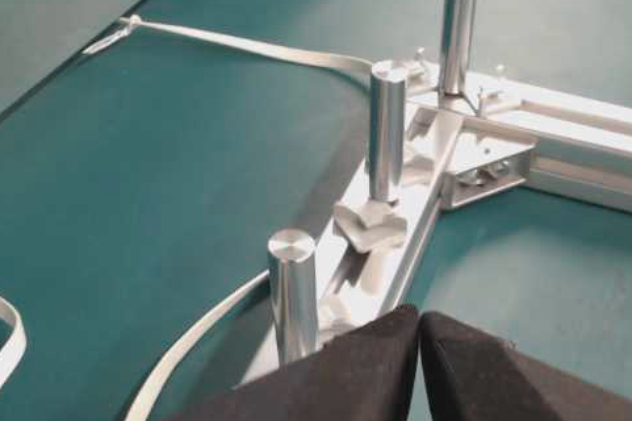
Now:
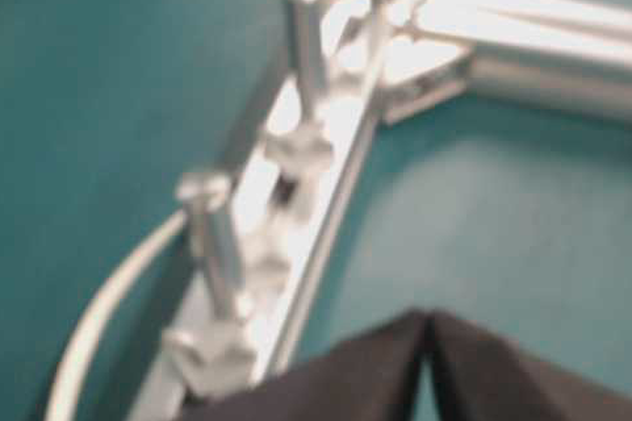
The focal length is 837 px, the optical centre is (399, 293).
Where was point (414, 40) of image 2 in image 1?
[478, 136]
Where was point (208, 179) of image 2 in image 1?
[294, 236]
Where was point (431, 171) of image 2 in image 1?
[489, 256]
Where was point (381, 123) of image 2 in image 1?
[444, 208]
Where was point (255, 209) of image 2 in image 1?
[324, 278]
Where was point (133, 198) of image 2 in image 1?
[206, 262]
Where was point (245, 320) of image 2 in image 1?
hidden
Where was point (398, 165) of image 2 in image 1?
[458, 248]
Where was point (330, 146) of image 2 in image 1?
[402, 221]
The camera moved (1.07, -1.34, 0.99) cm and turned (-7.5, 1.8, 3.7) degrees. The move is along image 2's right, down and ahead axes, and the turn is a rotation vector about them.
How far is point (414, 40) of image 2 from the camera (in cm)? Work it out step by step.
Same point in image 1: (478, 136)
Lens distortion: small
Corrected for the turn = (478, 136) rotated by (7.5, -1.8, -3.7) degrees = (440, 15)
Shift in x = 440 - 414 = 26 px
Pixels from centre = 440 - 399 = 41 px
Depth = (focal length * move right - pixels from centre * move ahead) / shift = (837 * 1.07 - 41 * 0.99) / 26 = (895.59 - 40.59) / 26 = 855 / 26 = 32.9 cm
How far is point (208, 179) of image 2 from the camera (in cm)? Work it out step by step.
Same point in image 1: (294, 236)
Lens distortion: small
Corrected for the turn = (294, 236) rotated by (7.5, -1.8, -3.7) degrees = (258, 132)
Shift in x = 258 - 208 = 50 px
Pixels from centre = 258 - 399 = -141 px
Depth = (focal length * move right - pixels from centre * move ahead) / shift = (837 * 1.07 - (-141) * 0.99) / 50 = (895.59 - (-139.59)) / 50 = 1035.18 / 50 = 20.7 cm
